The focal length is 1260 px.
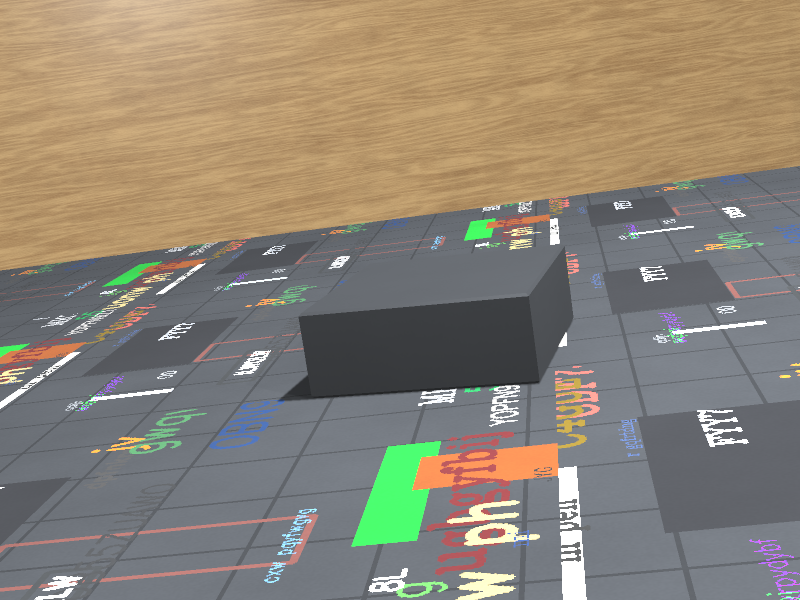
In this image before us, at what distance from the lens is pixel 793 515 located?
235mm

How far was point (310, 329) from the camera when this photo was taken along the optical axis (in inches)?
14.16

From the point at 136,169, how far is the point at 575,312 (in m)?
2.201

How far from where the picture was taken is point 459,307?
1.137 ft

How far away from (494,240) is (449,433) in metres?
0.290

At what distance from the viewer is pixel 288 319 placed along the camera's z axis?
484 millimetres

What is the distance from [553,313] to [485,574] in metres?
0.158

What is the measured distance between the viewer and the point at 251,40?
254.2 cm

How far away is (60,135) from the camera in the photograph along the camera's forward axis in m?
2.483

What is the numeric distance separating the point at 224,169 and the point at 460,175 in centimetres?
50.2

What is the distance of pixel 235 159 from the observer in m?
2.572

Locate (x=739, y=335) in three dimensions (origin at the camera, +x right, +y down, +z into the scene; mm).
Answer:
(98, 10, 365)

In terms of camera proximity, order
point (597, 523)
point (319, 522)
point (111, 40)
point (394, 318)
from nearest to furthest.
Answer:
point (597, 523) < point (319, 522) < point (394, 318) < point (111, 40)

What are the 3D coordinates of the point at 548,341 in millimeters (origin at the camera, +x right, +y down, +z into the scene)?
(43, 12, 364)

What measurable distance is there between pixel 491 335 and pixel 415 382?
0.026 metres

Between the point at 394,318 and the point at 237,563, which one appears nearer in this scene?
the point at 237,563

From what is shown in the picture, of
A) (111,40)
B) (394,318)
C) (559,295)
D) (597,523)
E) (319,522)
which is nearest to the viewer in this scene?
(597,523)

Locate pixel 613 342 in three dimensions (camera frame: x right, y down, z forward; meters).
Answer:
(0.064, 0.013, 0.378)

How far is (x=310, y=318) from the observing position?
35.9 cm

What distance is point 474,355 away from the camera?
1.144 ft

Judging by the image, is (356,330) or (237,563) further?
(356,330)

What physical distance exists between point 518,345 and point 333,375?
0.055 metres
